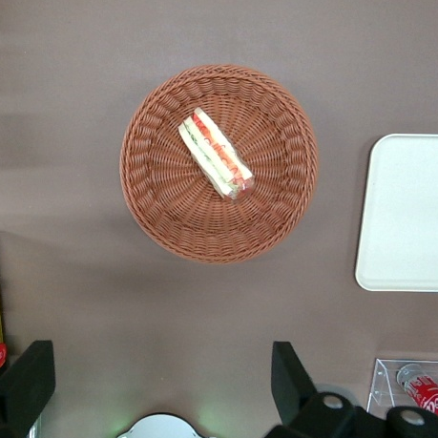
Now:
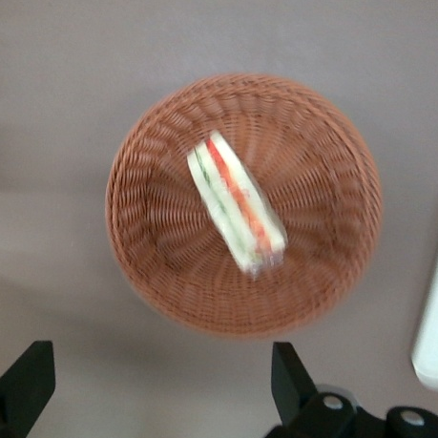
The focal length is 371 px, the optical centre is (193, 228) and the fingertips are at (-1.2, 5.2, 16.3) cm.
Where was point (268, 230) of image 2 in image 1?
[240, 167]
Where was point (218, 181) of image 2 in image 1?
[202, 140]
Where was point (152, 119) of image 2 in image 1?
[151, 100]
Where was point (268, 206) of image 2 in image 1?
[239, 154]
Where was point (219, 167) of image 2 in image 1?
[202, 130]
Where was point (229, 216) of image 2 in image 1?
[213, 161]
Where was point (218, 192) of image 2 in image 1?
[202, 147]
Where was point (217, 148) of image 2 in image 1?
[199, 118]
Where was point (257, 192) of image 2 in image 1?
[230, 145]
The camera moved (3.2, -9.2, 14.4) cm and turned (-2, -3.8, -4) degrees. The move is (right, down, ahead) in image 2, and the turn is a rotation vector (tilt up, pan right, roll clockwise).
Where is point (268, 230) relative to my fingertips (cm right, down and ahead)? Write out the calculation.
In image 1: (240, 167)
Lens distortion: small
With the camera's turn undone = (240, 167) rotated by (2, 3.8, 4) degrees = (270, 157)
Disparity in y = 157 - 230 = -73 px
Pixels from centre = 157 - 228 = -71 px
Depth = (focal length * move down - pixels from centre * move ahead) / disparity = (371 * (-9.2) - (-71) * 14.4) / (-73) = (-3413.2 - (-1022.4)) / (-73) = -2390.8 / (-73) = 32.8 cm
Right of the camera = (x - centre x) * depth / focal length = (268 - 193) * 32.8 / 371 = 6.6 cm
Down from the camera = (y - centre y) * depth / focal length = (230 - 228) * 32.8 / 371 = 0.2 cm
From the fingertips = (right, down, depth) - fingertips = (6.6, 0.2, 32.8) - (-1.2, 5.2, 16.3) = (7.8, -5.0, 16.5) cm
Is that point where the fingertips would close? no
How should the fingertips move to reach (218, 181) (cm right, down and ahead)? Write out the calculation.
In image 1: (202, 140)
Lens distortion: small
With the camera's turn undone = (202, 140) rotated by (2, 3.8, 4) degrees = (234, 128)
Disparity in y = 128 - 181 = -53 px
Pixels from centre = 128 - 228 = -100 px
Depth = (focal length * move down - pixels from centre * move ahead) / disparity = (371 * (-9.2) - (-100) * 14.4) / (-53) = (-3413.2 - (-1440)) / (-53) = -1973.2 / (-53) = 37.2 cm
Right of the camera = (x - centre x) * depth / focal length = (218 - 193) * 37.2 / 371 = 2.5 cm
Down from the camera = (y - centre y) * depth / focal length = (181 - 228) * 37.2 / 371 = -4.7 cm
From the fingertips = (right, down, depth) - fingertips = (2.5, -4.7, 37.2) - (-1.2, 5.2, 16.3) = (3.7, -9.9, 20.9) cm
Is that point where the fingertips would close? no
